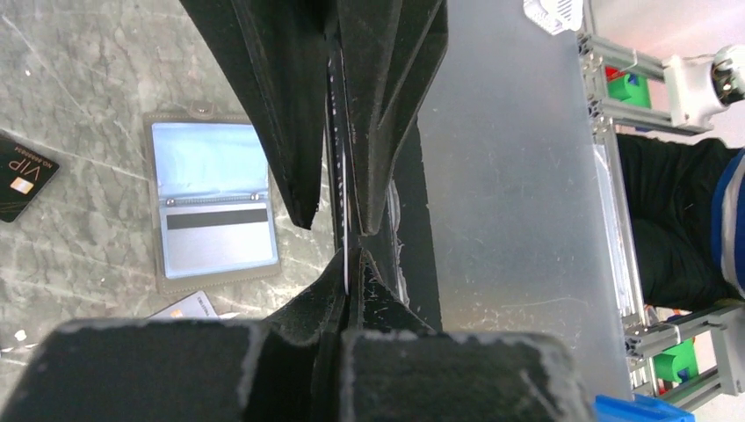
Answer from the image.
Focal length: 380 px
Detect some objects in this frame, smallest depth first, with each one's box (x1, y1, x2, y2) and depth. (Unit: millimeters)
- card holder: [143, 113, 279, 294], 339 mm
- green plastic block: [654, 339, 698, 382], 678 mm
- green plastic block: [608, 74, 651, 108], 746 mm

